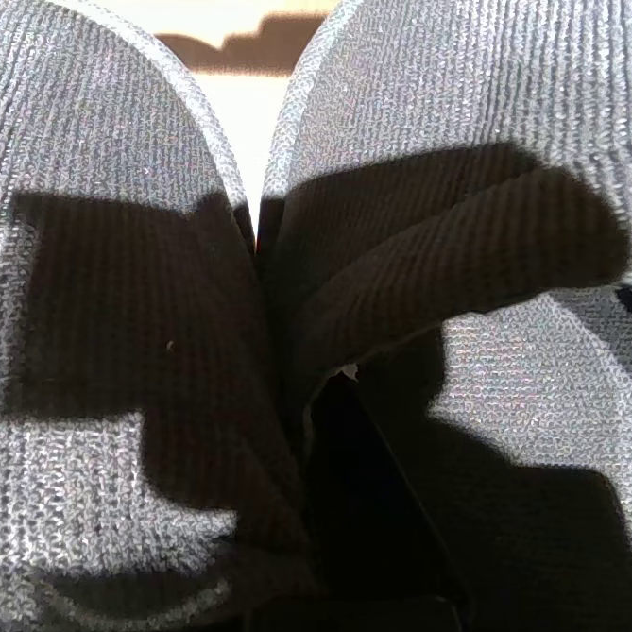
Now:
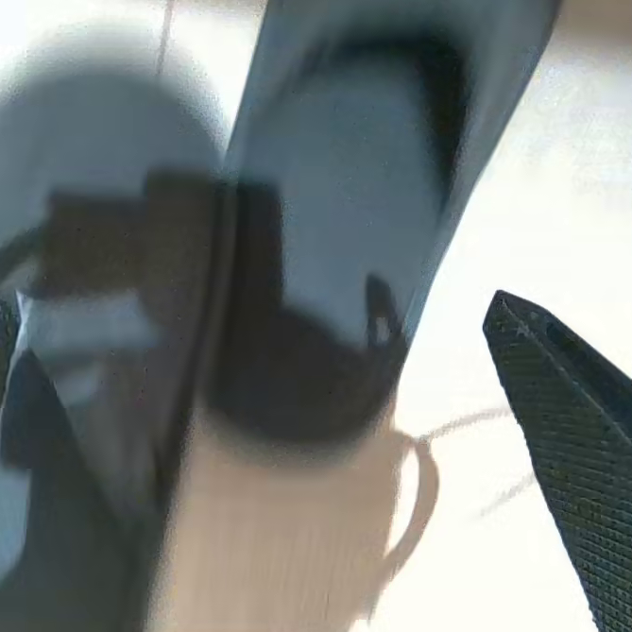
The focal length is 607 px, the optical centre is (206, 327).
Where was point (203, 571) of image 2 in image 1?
[283, 48]
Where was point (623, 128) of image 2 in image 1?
out of view
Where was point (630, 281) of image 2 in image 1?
out of view
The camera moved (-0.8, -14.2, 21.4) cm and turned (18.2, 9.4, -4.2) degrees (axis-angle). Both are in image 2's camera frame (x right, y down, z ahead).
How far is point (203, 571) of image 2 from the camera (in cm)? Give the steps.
Same point in image 1: (283, 48)
Lens distortion: small
Without the rotation = (283, 48) rotated by (-18.2, -9.4, 4.2) degrees = (192, 262)
Shift in y = 262 - 571 = -309 px
Pixels from centre = 262 - 327 = -65 px
Depth = (focal length * move down - pixels from centre * move ahead) / shift = (607 * (-14.2) - (-65) * 21.4) / (-309) = (-8619.4 - (-1391)) / (-309) = -7228.4 / (-309) = 23.4 cm
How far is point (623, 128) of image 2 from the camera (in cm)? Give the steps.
Same point in image 1: out of view, so can't triangulate
Depth ≈ 24.8 cm
